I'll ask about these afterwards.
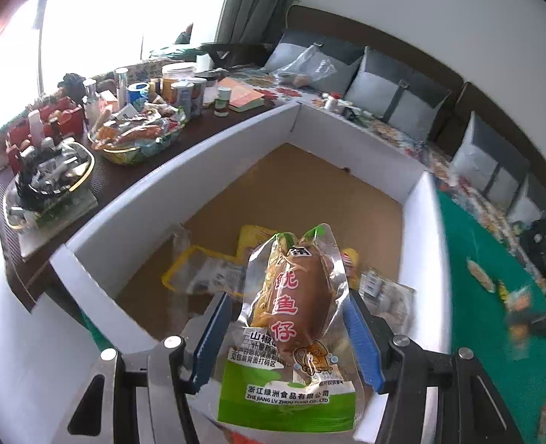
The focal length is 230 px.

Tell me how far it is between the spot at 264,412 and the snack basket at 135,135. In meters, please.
0.521 meters.
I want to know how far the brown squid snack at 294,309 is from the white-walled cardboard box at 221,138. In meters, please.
0.241 meters.
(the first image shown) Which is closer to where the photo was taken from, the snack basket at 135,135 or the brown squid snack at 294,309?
The brown squid snack.
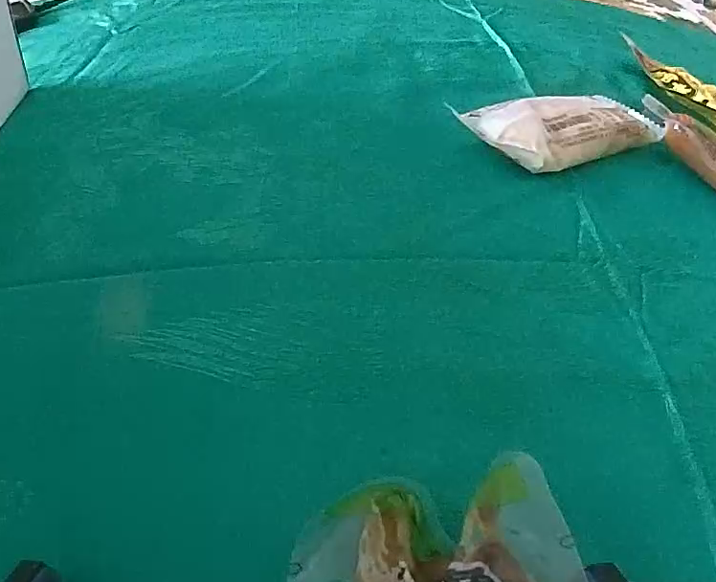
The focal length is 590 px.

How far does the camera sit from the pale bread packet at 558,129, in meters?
0.218 meters.
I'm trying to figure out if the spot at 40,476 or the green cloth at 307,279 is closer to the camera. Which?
The spot at 40,476.
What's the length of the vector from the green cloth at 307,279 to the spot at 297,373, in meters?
0.034 meters.
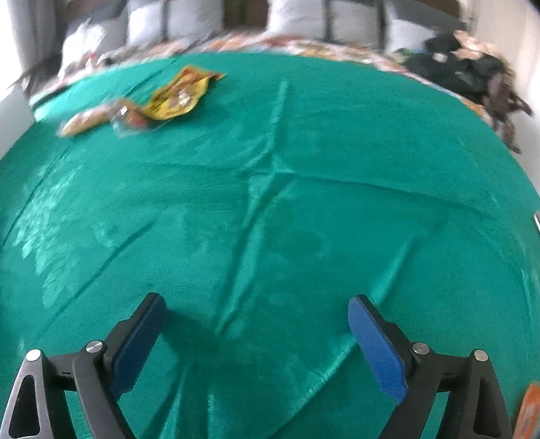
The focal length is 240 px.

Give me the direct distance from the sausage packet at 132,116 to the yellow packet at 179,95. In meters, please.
0.057 meters.
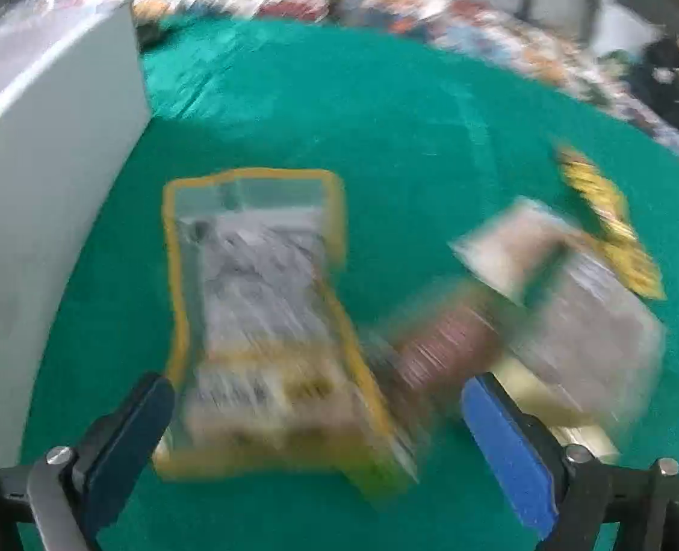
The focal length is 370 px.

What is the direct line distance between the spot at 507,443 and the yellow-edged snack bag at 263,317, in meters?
0.104 meters.
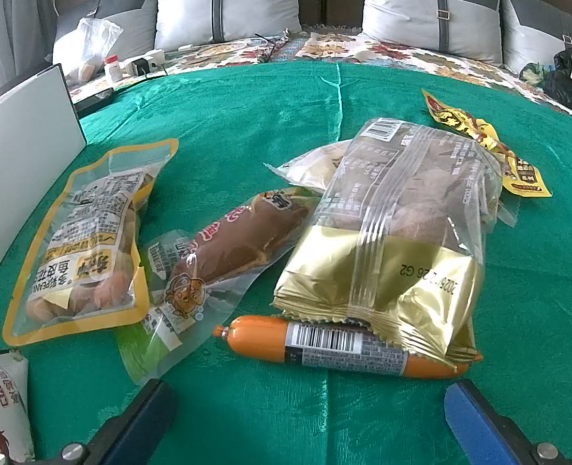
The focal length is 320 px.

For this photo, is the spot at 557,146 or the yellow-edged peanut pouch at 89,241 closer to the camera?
The yellow-edged peanut pouch at 89,241.
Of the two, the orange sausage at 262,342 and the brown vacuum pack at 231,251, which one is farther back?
The brown vacuum pack.
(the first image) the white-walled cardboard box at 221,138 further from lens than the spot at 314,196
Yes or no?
No.
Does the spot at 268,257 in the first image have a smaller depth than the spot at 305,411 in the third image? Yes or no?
No.
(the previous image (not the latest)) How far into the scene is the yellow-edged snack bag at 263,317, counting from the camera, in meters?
0.149 meters.
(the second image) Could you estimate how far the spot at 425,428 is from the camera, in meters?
0.134 meters.
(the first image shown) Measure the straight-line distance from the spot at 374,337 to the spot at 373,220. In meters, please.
0.347 meters.
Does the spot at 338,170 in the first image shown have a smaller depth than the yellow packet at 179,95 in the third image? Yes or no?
No.
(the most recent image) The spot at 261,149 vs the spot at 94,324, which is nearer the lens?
The spot at 94,324.
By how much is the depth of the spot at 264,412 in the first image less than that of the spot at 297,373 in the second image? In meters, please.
0.073 meters.
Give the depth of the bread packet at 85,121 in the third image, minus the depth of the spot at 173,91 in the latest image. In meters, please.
-0.156 meters.
